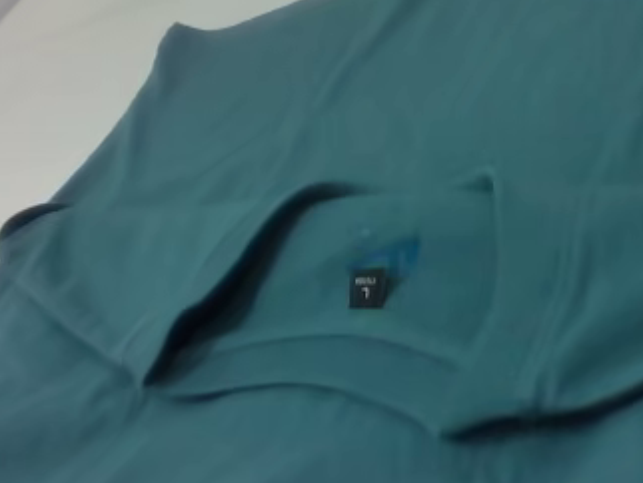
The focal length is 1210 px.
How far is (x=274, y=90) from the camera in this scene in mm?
613

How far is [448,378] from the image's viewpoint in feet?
1.211

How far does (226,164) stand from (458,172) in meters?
0.165

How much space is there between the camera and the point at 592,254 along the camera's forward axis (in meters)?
0.366

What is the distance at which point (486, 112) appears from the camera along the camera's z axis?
0.468 meters

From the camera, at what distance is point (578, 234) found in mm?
378

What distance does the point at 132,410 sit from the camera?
1.555 feet

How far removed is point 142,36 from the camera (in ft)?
2.671

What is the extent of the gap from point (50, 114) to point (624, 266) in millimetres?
534

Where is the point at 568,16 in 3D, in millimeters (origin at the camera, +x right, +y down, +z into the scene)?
(99, -91, 480)

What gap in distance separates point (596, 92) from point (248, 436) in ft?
0.564

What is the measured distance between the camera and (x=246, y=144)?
58.5cm

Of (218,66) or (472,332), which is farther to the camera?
(218,66)

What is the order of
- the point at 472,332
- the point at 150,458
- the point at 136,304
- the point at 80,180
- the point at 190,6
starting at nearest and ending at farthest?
the point at 472,332 < the point at 150,458 < the point at 136,304 < the point at 80,180 < the point at 190,6

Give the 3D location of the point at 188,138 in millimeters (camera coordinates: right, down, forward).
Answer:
(-68, -53, 633)

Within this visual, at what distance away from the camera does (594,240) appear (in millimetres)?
370

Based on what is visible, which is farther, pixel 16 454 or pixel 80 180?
pixel 80 180

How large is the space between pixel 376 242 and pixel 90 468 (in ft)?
0.439

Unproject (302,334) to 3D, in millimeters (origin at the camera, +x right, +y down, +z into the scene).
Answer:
(-7, 33, 438)

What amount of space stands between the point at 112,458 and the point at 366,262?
117 mm

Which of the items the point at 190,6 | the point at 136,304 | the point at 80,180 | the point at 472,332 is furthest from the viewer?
the point at 190,6

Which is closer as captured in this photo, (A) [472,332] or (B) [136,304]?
(A) [472,332]

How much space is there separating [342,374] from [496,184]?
0.087 m
